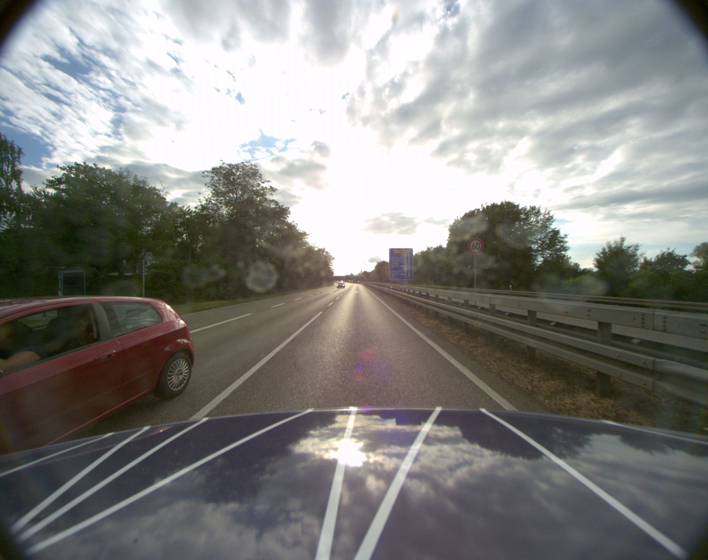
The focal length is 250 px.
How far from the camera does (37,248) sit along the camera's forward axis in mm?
21775

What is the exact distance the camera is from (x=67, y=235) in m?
23.6

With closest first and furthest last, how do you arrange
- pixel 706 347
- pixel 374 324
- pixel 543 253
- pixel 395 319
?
1. pixel 706 347
2. pixel 374 324
3. pixel 395 319
4. pixel 543 253

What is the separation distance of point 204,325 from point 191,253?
45.4m

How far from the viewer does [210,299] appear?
2176cm

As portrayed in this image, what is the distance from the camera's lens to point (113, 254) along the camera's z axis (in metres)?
26.2

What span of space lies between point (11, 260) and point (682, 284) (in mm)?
56146

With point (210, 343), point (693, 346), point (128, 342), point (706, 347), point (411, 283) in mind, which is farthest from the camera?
point (411, 283)

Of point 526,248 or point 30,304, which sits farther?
point 526,248

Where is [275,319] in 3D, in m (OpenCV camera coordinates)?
(-3.65, 1.68, 11.40)

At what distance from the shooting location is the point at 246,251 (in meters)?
29.1

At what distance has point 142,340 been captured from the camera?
123 inches

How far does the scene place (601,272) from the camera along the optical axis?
2925 centimetres

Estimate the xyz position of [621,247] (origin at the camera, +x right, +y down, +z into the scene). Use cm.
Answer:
(2971, -388, 2779)

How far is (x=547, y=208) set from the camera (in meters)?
28.2

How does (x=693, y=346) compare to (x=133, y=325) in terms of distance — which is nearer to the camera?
(x=693, y=346)

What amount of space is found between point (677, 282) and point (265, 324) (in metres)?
34.7

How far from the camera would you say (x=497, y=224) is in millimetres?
29333

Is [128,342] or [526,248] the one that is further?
[526,248]

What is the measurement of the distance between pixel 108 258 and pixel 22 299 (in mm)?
7197

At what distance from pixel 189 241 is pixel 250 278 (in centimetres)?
3288

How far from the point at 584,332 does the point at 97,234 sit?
36028mm

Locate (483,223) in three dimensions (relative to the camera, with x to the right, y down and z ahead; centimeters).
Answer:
(1590, -737, 3084)
